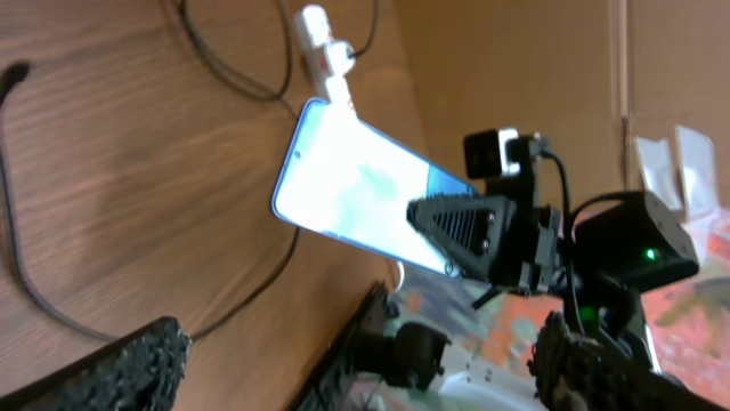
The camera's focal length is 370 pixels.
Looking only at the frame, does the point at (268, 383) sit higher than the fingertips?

no

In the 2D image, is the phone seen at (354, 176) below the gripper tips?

no

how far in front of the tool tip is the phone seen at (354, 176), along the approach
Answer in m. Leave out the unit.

0.147

